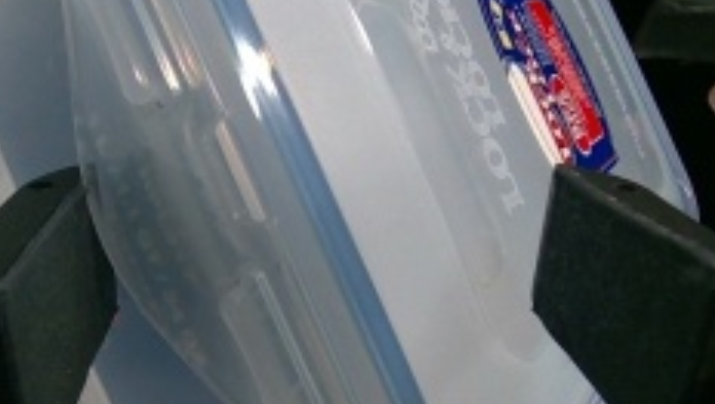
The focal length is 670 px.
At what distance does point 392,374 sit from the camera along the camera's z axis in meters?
0.08

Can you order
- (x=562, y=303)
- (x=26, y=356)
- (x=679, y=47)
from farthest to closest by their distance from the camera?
1. (x=679, y=47)
2. (x=562, y=303)
3. (x=26, y=356)

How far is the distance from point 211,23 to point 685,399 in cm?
6.6

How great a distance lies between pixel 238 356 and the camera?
81 millimetres

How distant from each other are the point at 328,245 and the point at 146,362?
41 millimetres

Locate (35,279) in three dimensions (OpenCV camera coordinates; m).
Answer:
(-0.034, 0.008, 0.067)

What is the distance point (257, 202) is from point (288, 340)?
0.055 feet

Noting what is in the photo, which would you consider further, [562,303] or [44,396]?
[562,303]

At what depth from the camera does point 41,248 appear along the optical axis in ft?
0.23

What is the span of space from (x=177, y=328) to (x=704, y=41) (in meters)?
0.26

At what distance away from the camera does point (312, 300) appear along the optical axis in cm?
7.6

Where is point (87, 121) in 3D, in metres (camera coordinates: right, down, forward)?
(-0.034, -0.010, 0.081)

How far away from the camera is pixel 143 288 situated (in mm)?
84

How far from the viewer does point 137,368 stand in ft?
0.33

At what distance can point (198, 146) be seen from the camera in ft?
0.26

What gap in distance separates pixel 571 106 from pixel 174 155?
0.10 meters

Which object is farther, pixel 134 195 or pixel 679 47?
pixel 679 47

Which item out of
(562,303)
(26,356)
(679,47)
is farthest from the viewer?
(679,47)

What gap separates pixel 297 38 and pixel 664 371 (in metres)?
0.06

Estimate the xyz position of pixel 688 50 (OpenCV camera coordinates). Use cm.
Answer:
(12.9, -5.9, 28.3)

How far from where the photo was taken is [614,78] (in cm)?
19.2

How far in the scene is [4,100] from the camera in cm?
11.2

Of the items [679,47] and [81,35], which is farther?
[679,47]
